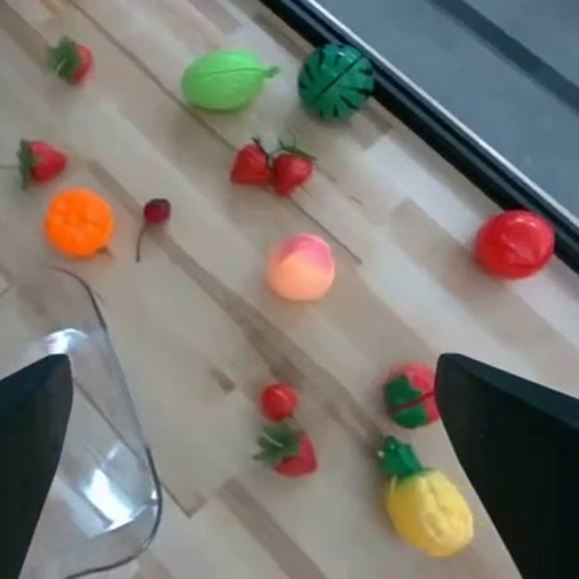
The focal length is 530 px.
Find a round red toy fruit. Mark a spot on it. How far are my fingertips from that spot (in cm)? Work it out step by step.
Where the fingertips would meet: at (270, 377), depth: about 10.9 cm
Round red toy fruit: at (517, 234), depth: about 40.1 cm
Forward = object depth - fingertip depth = 40.1 - 10.9 = 29.2 cm
Right of the fingertips: about 21.8 cm
Down from the fingertips: about -6.0 cm
Total distance = sqrt(forward^2 + right^2 + down^2) = sqrt(29.2^2 + 21.8^2 + (-6.0)^2) = 36.9 cm
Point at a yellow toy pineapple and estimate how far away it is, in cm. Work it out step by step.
Position in the image: (427, 507)
Edges: (392, 518), (444, 476)
Apparent span = sqrt((444 - 392)^2 + (518 - 476)^2) = 67 px
Actual span: about 4.4 cm
Depth = focal length * actual span / apparent span = 530 * 4.4 / 67 = 34.8 cm
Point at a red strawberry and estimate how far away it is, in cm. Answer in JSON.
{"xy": [69, 57], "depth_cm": 44.6}
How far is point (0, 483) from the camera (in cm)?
7.7
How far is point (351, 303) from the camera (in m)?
0.418
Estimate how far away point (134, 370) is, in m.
0.395
